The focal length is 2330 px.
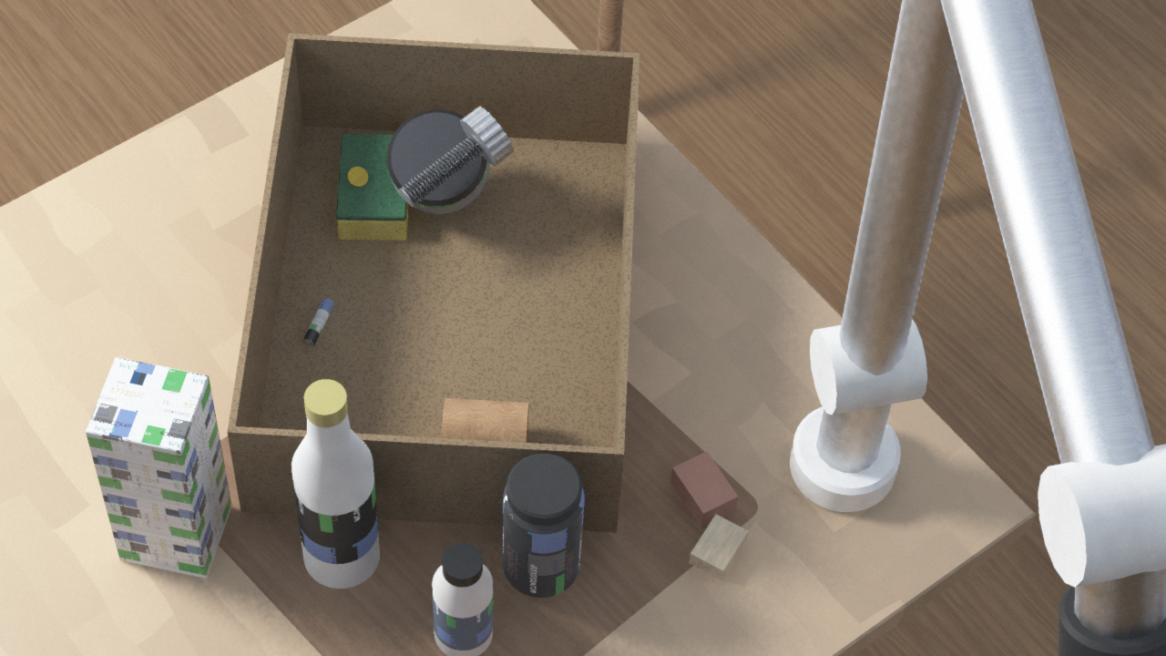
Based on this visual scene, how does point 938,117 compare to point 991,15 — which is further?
point 938,117

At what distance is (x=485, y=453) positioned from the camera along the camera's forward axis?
5.796 feet

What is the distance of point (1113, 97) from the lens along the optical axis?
296.3 centimetres

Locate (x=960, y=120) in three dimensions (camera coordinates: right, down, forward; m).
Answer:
(0.475, -0.261, 2.933)

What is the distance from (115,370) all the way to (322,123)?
17.45 inches

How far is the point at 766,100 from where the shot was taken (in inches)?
115.77

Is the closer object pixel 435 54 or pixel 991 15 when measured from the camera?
pixel 991 15

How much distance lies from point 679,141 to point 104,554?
124.6 cm

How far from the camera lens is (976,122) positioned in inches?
53.00

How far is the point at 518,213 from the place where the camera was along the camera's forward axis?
203.0 cm

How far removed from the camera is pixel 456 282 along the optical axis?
1.987m

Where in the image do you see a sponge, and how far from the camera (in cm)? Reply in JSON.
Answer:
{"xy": [372, 199], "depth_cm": 199.0}

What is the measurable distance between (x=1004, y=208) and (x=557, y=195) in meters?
0.770

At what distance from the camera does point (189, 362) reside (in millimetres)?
1936

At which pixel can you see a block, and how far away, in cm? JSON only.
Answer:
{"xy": [703, 488], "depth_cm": 185.7}

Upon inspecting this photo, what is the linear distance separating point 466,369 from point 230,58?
1.134 metres

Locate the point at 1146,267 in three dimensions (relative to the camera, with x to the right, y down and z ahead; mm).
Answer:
(680, -73, 2813)

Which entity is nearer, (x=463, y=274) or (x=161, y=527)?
(x=161, y=527)

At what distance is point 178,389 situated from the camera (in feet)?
5.553
